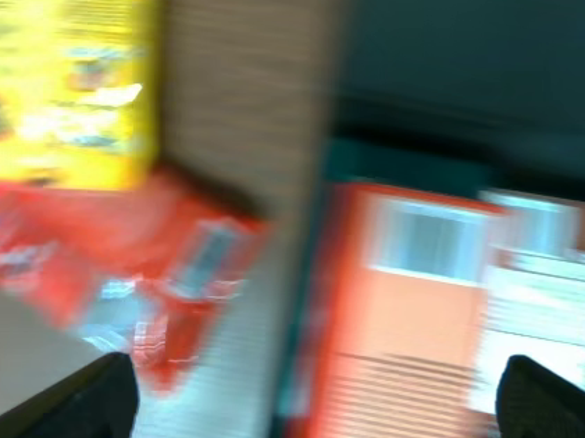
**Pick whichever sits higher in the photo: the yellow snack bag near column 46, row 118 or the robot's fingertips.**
the yellow snack bag near column 46, row 118

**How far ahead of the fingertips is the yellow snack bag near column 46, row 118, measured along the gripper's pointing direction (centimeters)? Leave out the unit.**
16.4

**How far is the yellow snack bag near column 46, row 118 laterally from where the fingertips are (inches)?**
left by 5.5

